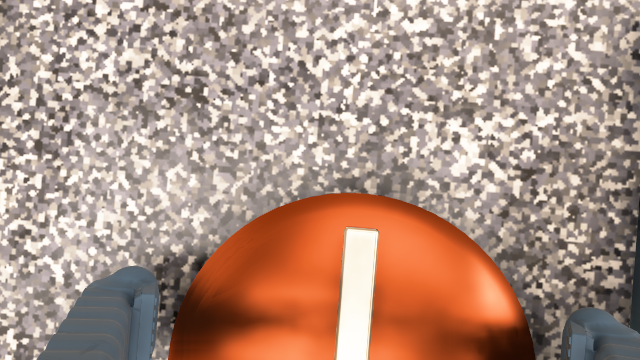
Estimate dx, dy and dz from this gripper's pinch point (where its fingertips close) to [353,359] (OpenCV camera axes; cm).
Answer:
(-0.2, 0.5, -2.4)

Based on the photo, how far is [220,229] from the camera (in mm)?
319

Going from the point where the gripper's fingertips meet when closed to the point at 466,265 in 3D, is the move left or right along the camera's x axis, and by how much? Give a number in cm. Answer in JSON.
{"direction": "right", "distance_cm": 5.2}

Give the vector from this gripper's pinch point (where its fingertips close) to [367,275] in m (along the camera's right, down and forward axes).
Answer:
(0.004, -0.033, -0.024)

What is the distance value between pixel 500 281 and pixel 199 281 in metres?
0.145

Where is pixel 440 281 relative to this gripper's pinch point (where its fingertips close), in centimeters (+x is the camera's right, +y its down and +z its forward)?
(3.9, -2.8, -1.1)

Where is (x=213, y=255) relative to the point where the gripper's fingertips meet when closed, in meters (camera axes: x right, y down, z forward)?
(-0.070, -0.038, 0.004)

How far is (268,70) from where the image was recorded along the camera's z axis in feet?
1.044

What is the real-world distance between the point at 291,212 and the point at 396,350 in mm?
81

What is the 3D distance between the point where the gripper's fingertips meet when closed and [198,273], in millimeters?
83

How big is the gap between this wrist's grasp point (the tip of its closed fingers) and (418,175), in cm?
8.7

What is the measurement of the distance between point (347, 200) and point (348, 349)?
0.069 metres

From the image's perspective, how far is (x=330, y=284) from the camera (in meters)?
0.282

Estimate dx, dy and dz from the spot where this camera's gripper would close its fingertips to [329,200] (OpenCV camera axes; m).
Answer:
(-0.013, -0.065, -0.001)

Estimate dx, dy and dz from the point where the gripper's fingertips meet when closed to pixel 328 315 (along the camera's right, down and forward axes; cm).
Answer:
(-1.3, -1.2, -1.4)

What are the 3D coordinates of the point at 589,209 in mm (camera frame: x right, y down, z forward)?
(138, 15, 309)

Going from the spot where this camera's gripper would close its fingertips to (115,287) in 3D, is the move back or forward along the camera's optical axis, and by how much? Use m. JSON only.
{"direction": "back", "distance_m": 0.024}

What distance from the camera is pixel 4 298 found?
1.068ft

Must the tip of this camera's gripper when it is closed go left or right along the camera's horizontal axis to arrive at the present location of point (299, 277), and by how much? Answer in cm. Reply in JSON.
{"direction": "left", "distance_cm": 2.7}

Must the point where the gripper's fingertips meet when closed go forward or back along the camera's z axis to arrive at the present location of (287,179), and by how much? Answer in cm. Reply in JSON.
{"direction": "forward", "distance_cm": 2.4}
